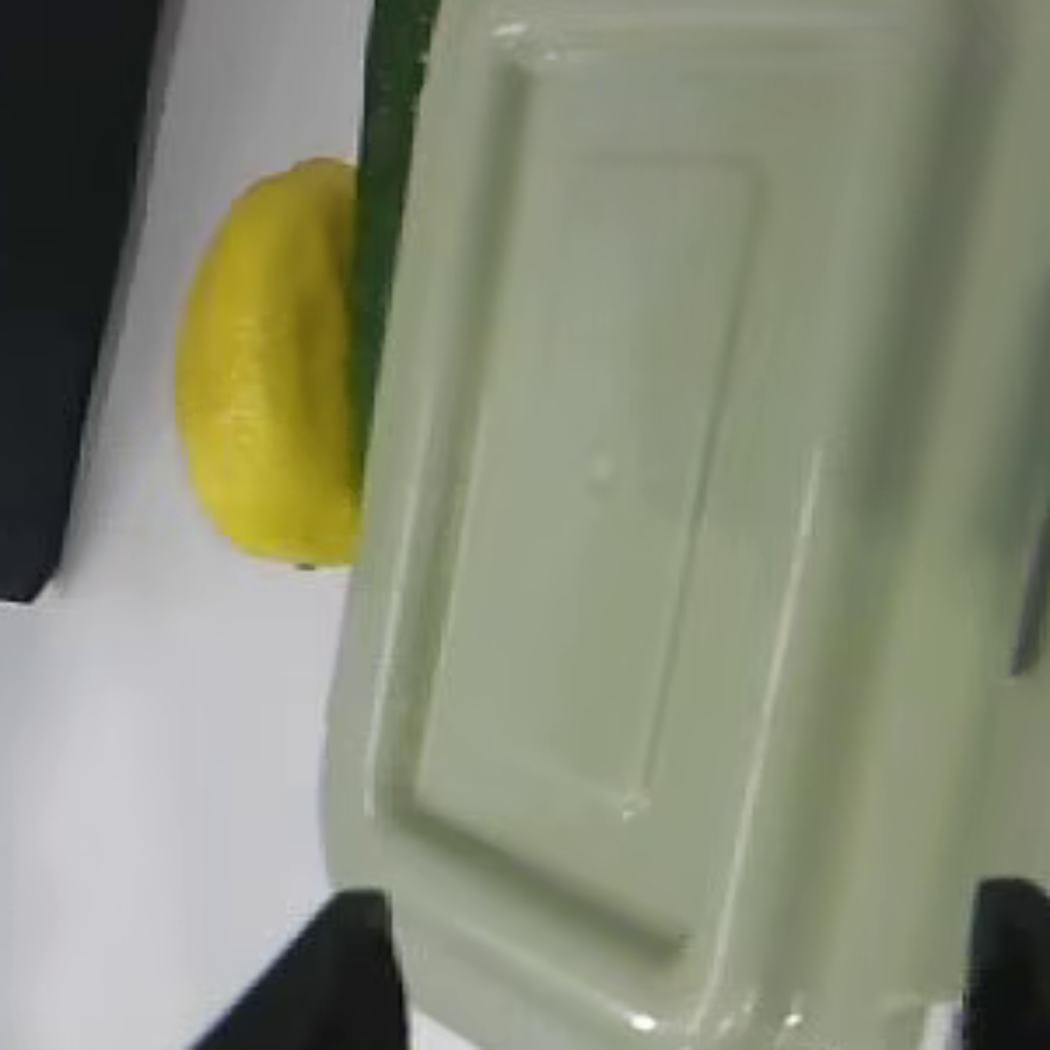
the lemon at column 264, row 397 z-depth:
0.28 metres.
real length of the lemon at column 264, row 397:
0.07 metres.
